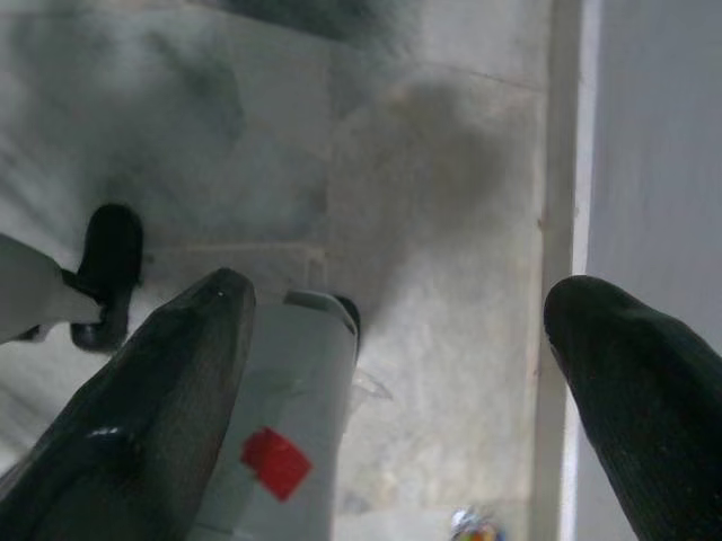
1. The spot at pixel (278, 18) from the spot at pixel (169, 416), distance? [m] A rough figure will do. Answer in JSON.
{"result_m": 0.63}
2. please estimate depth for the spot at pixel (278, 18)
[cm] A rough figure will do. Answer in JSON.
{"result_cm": 59}
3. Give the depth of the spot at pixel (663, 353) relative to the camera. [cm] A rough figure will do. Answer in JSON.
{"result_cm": 7}
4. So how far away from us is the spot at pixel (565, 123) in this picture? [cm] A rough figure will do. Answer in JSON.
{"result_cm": 56}
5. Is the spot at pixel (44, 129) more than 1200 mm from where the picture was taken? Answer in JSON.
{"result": false}
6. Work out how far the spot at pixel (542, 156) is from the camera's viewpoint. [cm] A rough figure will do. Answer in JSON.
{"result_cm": 61}
